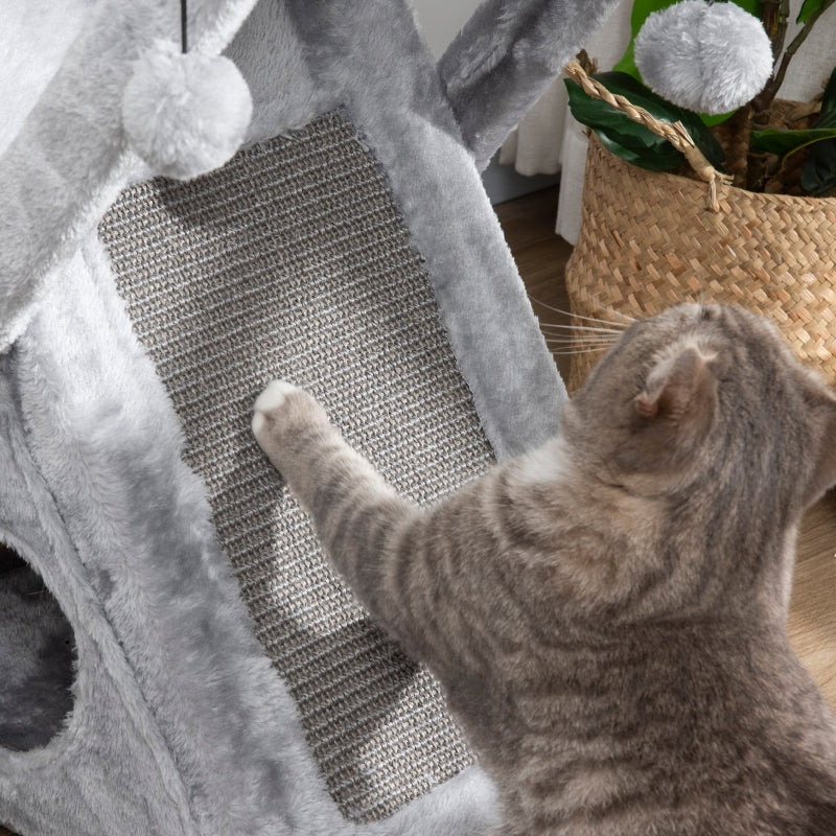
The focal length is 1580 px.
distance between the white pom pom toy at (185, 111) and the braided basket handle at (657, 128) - 37.9 centimetres
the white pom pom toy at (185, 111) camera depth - 58.2 centimetres
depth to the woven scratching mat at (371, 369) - 82.1 centimetres
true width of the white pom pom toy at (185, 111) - 5.1 centimetres
